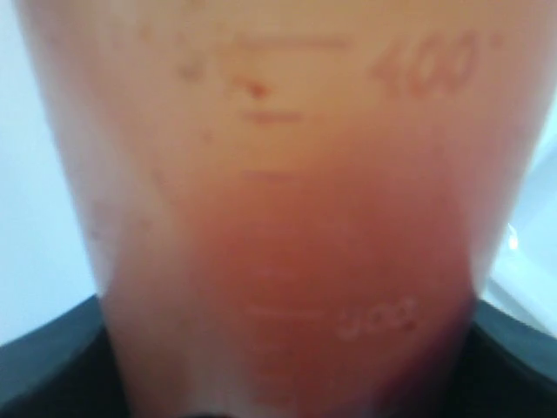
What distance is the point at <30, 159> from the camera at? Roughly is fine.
37 cm.

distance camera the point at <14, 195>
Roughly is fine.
37 cm.

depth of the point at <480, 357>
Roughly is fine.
8 cm.

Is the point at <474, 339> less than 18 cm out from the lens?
Yes.

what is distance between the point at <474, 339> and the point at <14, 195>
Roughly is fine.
39 cm.

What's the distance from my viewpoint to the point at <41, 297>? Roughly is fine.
39 cm.

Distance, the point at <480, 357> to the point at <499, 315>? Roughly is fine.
1 cm.

